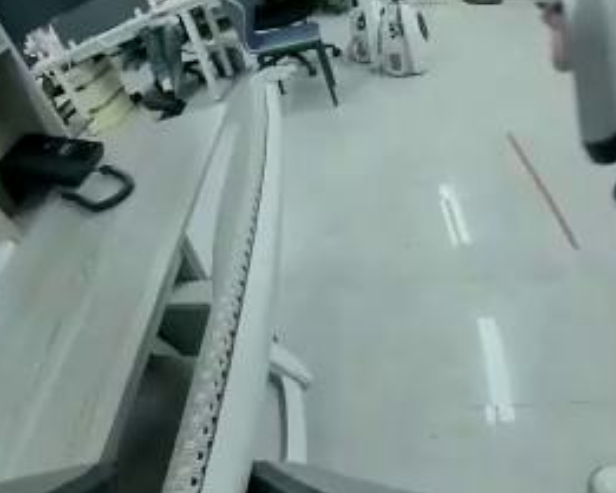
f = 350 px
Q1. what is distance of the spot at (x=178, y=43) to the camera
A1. 2554 millimetres

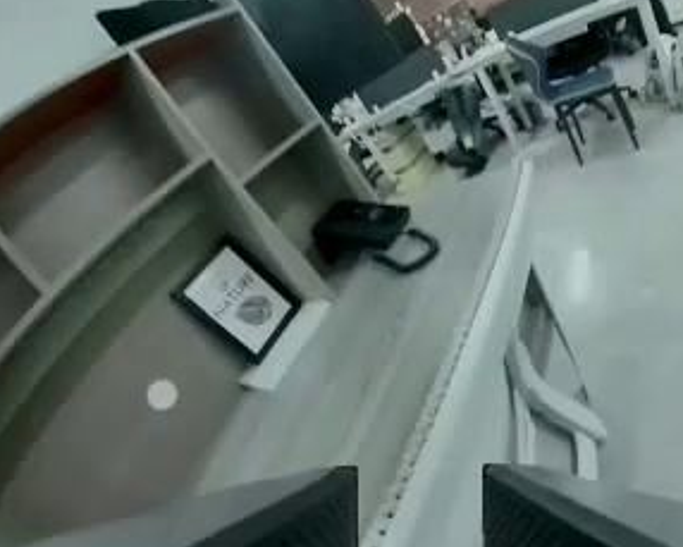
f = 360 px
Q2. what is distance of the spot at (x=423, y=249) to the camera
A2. 609 millimetres

